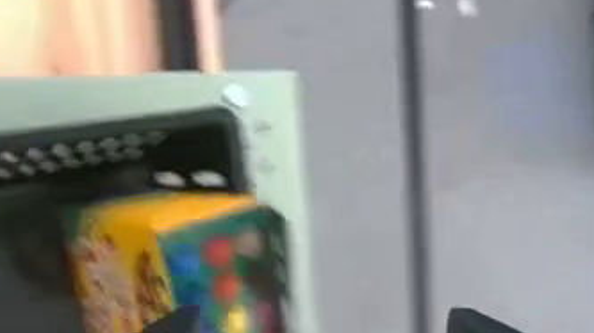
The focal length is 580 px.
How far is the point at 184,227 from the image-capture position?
0.127m

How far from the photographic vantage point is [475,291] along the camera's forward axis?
1755mm

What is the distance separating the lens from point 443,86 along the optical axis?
1691 millimetres

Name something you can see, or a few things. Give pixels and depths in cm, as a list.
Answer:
- yellow crayon box (229, 316): 12.7 cm

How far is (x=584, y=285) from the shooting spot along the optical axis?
2.067m

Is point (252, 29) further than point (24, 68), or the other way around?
point (252, 29)

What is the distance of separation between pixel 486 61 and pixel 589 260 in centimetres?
87.2

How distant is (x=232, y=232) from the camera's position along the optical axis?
130 mm

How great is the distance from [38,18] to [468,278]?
161.2cm

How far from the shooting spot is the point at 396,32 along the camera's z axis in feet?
5.247

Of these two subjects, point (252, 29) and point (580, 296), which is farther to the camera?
point (580, 296)

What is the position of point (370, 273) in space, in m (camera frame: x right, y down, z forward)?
(0.196, 0.289, 1.538)

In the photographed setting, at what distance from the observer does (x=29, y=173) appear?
7.45 inches

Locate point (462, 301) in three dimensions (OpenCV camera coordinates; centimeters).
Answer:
(50.2, 41.2, 172.7)

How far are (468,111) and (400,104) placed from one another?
0.870 ft

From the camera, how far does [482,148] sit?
1.777 meters

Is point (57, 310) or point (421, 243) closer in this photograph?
point (57, 310)

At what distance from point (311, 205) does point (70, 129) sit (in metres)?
1.298
